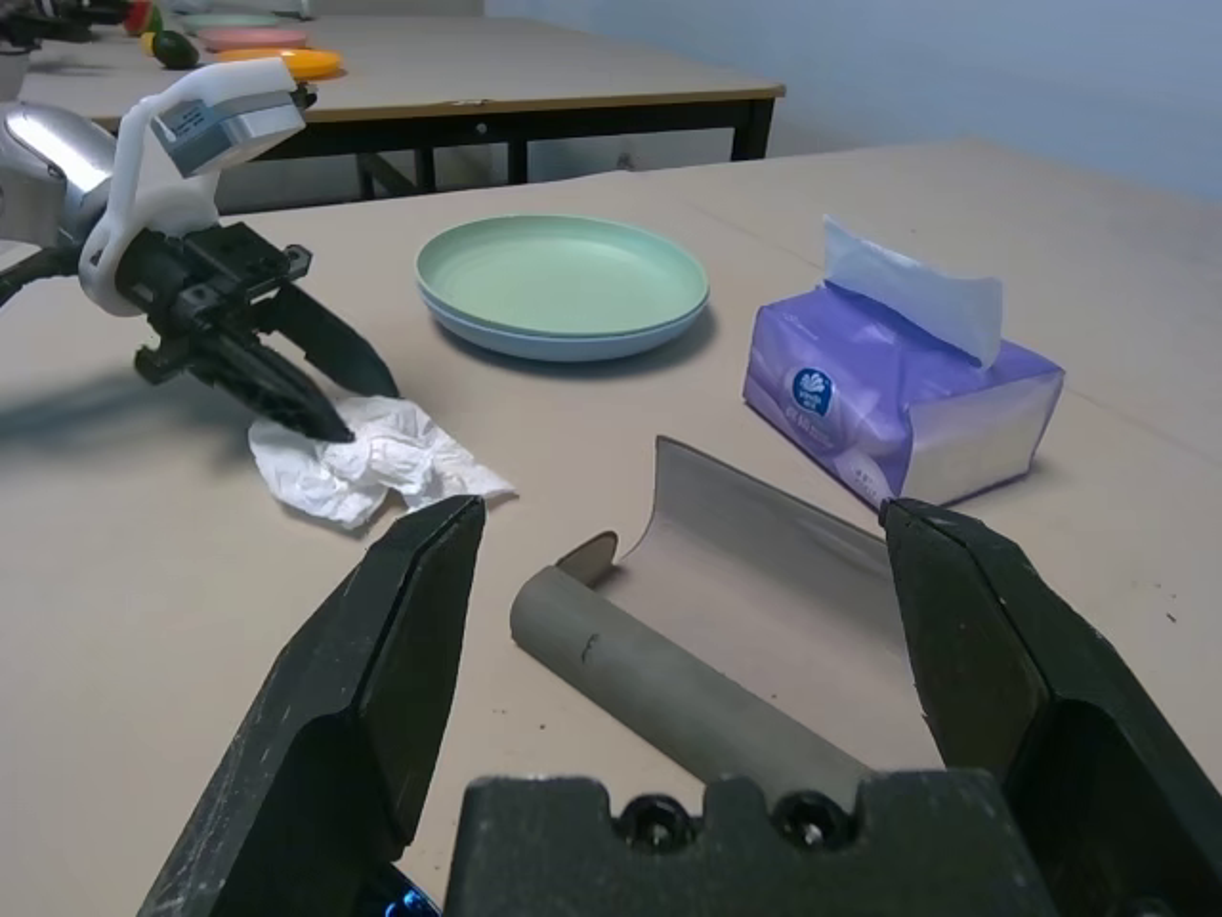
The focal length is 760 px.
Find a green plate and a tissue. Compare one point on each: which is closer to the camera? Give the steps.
Green plate: pixel (531, 276), depth ~ 52.3 cm
Tissue: pixel (884, 367), depth ~ 34.5 cm
Comparison: 34.5 < 52.3
Closer: tissue
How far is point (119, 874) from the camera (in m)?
0.19
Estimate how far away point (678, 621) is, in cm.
27.9
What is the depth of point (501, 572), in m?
0.30
